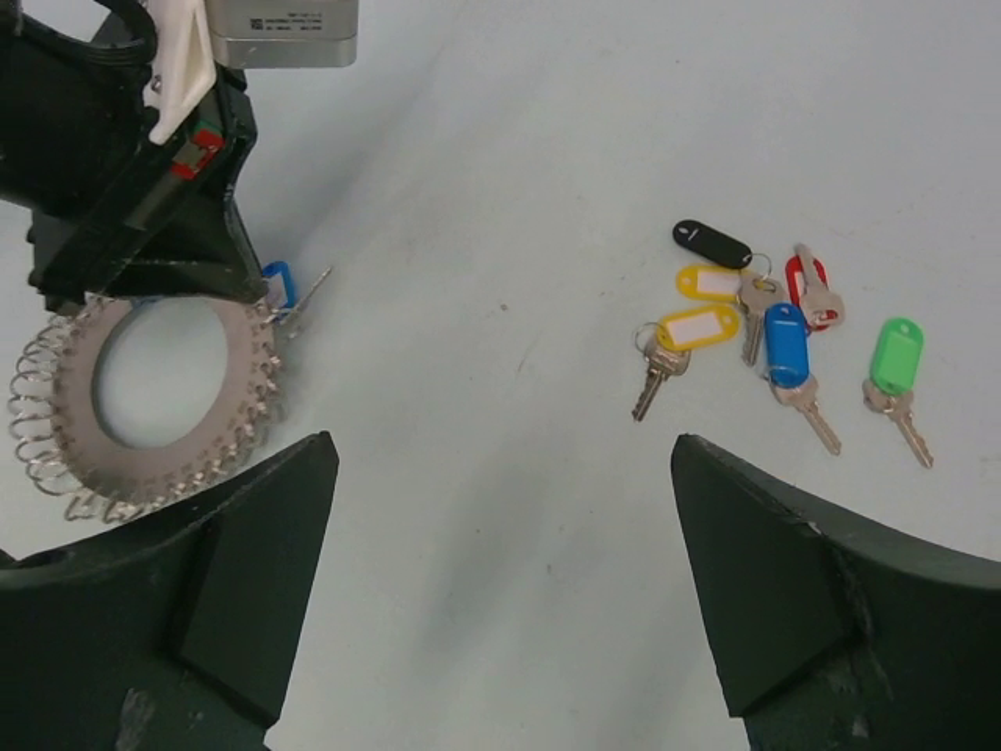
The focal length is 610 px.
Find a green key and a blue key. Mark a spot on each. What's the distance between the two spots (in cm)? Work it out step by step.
Green key: pixel (901, 340), depth ≈ 33.6 cm
Blue key: pixel (787, 329), depth ≈ 33.4 cm
Difference in the image plane ≈ 6.5 cm
Depth difference = 33.6 - 33.4 = 0.2 cm
Total distance = √(difference in the image plane² + depth difference²) = √(6.5² + 0.2²) = 6.5 cm
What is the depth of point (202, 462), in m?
0.307
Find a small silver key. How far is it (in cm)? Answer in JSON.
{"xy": [801, 398], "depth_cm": 32.8}
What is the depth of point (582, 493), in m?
0.316
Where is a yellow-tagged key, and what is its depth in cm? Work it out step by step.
Location: (710, 324)
Opposite edges: (657, 337), (736, 318)
Size in the image = √((736 - 657)² + (337 - 318)²) = 81 px
Real size ≈ 4.8 cm
Depth = focal length × real size / size in the image = 610 × 4.8 / 81 = 36.1 cm
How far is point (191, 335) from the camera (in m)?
0.346
